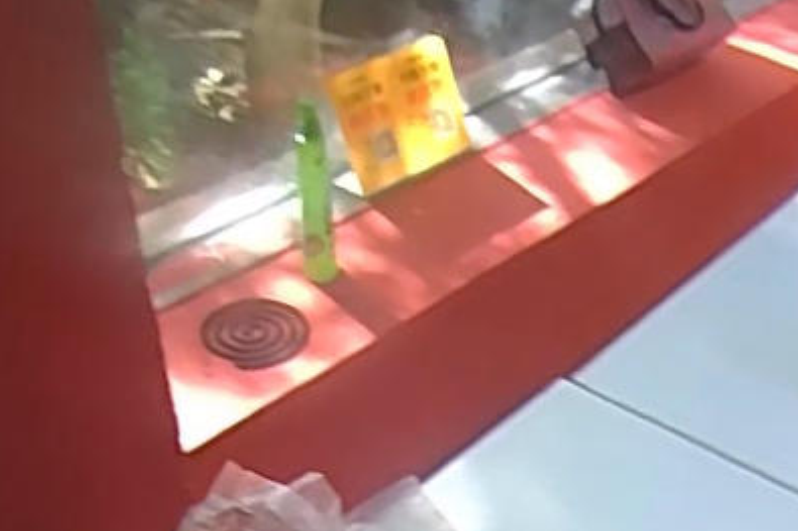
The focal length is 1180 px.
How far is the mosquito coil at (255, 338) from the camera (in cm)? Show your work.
Edge pixels: (199, 334), (310, 334)
Actual size ≈ 11.8 cm
Size in the image = 310 - 199 = 111 px
Depth = focal length · actual size / size in the image = 1180 · 11.8 / 111 = 125.4 cm
